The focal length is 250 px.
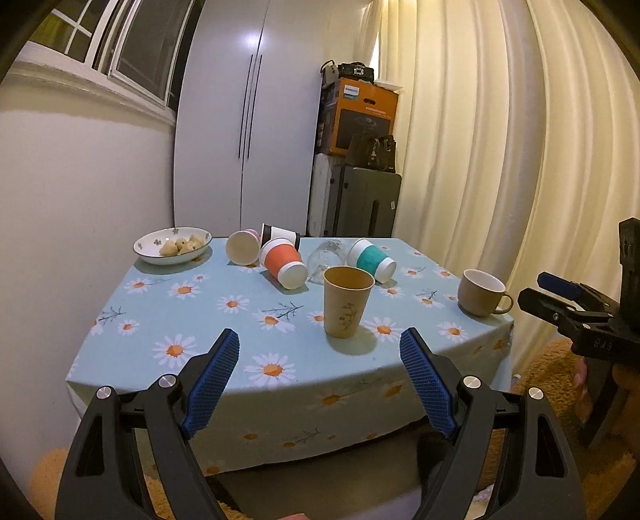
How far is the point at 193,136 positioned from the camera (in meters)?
1.343

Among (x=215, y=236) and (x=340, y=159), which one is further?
(x=215, y=236)

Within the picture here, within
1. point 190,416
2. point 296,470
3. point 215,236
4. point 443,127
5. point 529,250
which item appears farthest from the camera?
point 215,236

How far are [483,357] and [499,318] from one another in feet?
0.304

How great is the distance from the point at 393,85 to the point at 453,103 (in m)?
0.502

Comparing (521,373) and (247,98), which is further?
(247,98)

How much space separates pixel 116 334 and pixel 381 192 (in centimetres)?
143.1

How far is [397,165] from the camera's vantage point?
1.468 m

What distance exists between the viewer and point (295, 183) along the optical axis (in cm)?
173.1

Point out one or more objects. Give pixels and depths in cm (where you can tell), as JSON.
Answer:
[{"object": "brown mug", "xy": [481, 292], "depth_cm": 39.4}, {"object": "black-and-white cup", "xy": [281, 233]}, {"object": "daisy-cloth table", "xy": [168, 320], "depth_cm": 31.9}, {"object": "clear glass", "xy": [325, 260]}, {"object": "pink cup", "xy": [242, 247], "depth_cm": 50.8}, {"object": "tan paper cup", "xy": [346, 302], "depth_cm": 31.3}]

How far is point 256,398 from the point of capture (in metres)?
0.246

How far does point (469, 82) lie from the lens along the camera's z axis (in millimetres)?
834

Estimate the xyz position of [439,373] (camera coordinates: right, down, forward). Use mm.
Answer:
(44, 40, 80)

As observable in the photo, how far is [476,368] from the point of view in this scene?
40.5 centimetres

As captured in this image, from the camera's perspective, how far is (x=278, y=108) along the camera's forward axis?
144.5 cm

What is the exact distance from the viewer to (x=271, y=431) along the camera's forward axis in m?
0.286

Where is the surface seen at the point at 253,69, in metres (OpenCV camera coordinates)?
(-0.470, -1.367, 1.253)

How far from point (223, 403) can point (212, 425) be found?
0.055 metres
